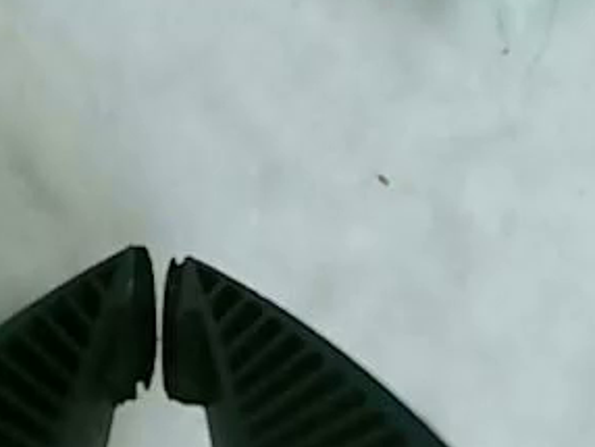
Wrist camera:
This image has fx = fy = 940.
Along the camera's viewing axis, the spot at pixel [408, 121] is one hundred eighty-two millimetres out.
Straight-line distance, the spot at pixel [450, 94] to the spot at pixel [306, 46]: thirty millimetres.
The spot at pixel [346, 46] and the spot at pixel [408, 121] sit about nineteen millimetres from each other.
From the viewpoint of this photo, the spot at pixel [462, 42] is one hundred eighty-four millimetres away.
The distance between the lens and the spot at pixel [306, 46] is one hundred seventy-six millimetres.
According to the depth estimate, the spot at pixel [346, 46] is one hundred seventy-eight millimetres from the camera.
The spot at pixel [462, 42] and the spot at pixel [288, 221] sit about fifty millimetres from each other.
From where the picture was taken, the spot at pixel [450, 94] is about one hundred eighty-five millimetres away.
